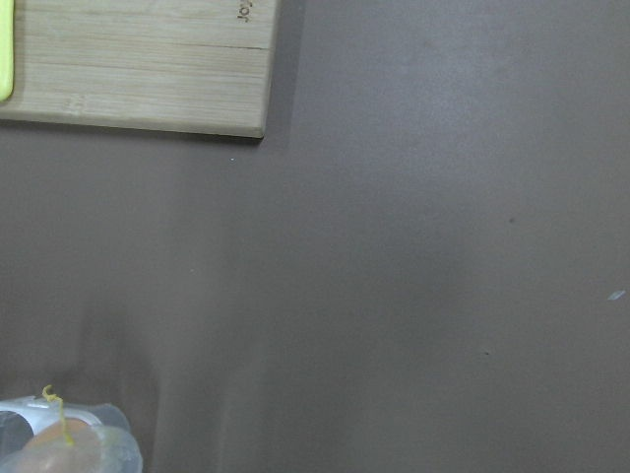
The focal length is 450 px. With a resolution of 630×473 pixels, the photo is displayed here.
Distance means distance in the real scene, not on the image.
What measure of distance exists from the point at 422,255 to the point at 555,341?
0.107 m

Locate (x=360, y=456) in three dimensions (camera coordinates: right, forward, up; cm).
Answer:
(3.0, 31.2, -15.2)

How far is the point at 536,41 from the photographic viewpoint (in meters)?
0.348

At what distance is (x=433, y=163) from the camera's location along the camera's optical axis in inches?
13.35

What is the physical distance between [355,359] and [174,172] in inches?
7.66

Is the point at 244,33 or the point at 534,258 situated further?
the point at 244,33

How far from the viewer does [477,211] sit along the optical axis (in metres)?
0.332

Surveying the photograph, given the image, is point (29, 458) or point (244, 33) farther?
point (244, 33)

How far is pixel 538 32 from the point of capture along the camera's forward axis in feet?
1.146

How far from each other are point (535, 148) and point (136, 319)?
0.320 meters

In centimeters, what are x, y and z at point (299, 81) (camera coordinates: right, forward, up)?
(-1.3, 35.5, 12.0)

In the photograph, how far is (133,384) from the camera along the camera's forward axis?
32.8 cm

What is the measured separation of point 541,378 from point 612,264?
0.095m

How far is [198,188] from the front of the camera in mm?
347

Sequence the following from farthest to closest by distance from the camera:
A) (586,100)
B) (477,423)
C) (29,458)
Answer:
1. (586,100)
2. (477,423)
3. (29,458)

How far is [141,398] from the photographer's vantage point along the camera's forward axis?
326 mm

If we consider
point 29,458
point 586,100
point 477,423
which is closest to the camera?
point 29,458

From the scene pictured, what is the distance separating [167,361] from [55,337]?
0.087 meters

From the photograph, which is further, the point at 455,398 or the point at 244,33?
the point at 244,33

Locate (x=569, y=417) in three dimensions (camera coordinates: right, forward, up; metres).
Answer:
(0.171, 0.307, -0.123)

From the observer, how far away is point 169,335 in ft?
1.088

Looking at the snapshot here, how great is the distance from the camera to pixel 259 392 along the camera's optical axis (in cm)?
32.2

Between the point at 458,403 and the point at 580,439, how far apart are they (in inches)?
3.28
